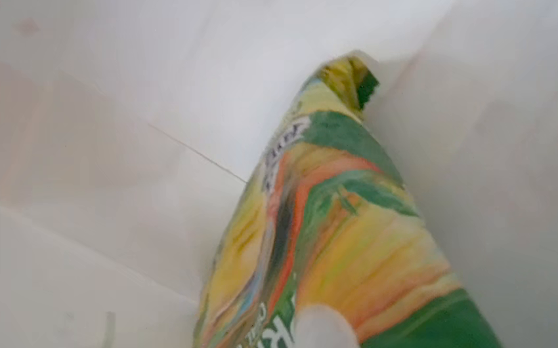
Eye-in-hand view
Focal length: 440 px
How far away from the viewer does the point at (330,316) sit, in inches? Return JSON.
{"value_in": 3.4}
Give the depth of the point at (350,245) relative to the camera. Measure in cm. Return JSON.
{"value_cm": 9.1}
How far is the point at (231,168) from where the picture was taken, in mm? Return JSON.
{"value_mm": 235}
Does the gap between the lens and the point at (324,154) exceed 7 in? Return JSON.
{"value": false}
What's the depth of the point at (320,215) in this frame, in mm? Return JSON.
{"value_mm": 104}
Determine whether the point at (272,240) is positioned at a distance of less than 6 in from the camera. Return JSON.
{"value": true}
